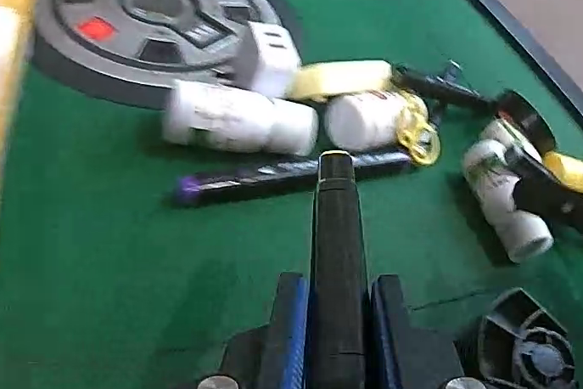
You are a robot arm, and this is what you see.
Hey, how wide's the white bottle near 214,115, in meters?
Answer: 0.032 meters
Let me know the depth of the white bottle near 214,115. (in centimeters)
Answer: 26.2 centimeters
